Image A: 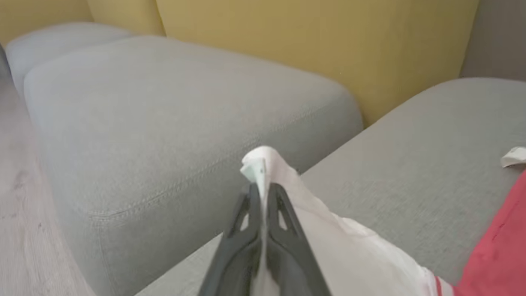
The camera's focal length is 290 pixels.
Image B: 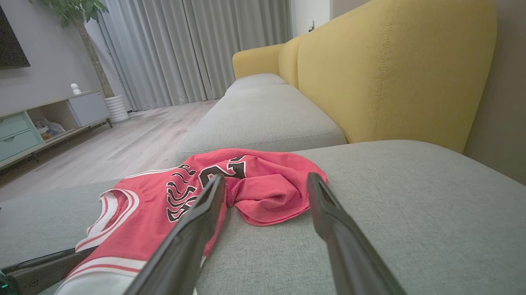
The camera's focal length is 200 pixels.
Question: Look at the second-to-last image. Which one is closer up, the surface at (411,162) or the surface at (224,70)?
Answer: The surface at (411,162).

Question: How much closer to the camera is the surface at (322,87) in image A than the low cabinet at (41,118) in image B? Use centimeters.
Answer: 140 cm.

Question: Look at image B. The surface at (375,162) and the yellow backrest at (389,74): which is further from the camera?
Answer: The yellow backrest at (389,74).

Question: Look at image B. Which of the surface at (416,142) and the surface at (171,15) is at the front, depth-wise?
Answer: The surface at (416,142).

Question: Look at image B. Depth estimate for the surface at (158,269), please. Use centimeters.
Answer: Around 6 cm.

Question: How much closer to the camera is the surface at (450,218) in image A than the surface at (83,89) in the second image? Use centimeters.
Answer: 238 cm.

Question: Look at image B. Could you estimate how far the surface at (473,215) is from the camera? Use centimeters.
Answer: Around 22 cm.

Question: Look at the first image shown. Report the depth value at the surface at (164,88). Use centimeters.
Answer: Around 61 cm.

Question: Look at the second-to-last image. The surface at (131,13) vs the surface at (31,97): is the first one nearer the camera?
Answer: No.

